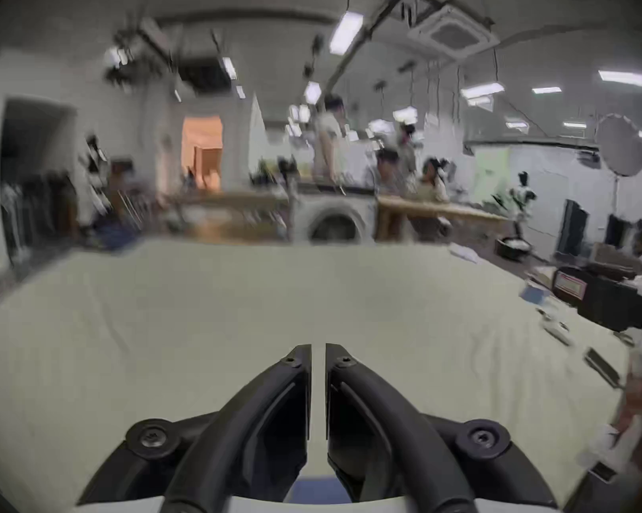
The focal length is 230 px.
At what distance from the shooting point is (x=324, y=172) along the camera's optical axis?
6.489 feet

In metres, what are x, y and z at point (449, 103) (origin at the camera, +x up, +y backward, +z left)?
(4.533, -5.070, -3.903)

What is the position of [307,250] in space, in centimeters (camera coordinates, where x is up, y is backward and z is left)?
(2.6, -94.5, 5.8)

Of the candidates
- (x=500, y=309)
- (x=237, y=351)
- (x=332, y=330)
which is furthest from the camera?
(x=500, y=309)

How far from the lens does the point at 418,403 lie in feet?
0.911

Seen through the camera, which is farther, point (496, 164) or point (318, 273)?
point (496, 164)

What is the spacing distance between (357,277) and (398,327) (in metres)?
0.261

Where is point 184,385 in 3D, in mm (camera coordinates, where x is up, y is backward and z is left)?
(-197, -266, 203)

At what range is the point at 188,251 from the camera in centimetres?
79.3

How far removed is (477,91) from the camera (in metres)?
3.350

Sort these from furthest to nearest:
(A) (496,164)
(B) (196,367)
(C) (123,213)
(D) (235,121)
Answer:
(D) (235,121) > (A) (496,164) > (C) (123,213) > (B) (196,367)

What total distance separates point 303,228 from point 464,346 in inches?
48.56

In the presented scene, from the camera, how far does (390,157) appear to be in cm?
213.3

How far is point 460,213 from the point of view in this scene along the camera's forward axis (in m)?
1.714

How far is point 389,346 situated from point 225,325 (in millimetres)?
330

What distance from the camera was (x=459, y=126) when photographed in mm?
5340

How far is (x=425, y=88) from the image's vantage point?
5.380 m

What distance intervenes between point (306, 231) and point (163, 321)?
118.1cm

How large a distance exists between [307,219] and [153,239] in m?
0.940

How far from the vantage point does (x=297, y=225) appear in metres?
1.476

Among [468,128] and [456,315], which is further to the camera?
[468,128]

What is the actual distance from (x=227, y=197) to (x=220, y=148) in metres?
5.158
